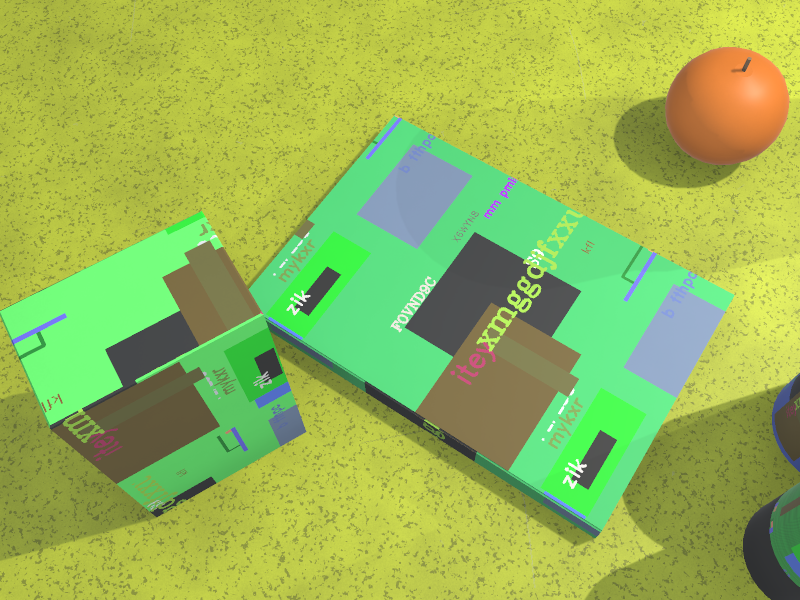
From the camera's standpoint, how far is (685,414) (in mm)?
501

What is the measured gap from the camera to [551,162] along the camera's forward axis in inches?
22.87

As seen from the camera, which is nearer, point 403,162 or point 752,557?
point 752,557

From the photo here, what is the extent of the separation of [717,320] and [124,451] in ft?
1.102

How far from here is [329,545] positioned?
0.471 metres

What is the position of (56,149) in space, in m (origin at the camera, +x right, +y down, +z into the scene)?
(-0.234, -0.103, 0.593)

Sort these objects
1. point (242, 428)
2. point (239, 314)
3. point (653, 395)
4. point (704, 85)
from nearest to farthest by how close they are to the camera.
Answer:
point (239, 314), point (242, 428), point (653, 395), point (704, 85)

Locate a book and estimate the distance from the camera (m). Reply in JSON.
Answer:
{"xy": [493, 318], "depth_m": 0.511}

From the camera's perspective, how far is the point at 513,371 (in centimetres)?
49.6

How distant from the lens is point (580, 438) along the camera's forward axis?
47.8 centimetres

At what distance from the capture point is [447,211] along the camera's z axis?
21.44 inches

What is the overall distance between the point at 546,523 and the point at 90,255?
1.069 ft

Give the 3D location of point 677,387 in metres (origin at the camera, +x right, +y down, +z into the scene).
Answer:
(0.157, 0.049, 0.490)

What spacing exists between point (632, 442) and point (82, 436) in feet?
0.934

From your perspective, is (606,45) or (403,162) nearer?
(403,162)

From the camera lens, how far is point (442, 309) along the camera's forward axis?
51.4cm

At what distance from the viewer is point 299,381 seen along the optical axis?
0.514 metres

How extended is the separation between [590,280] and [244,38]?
0.311 m
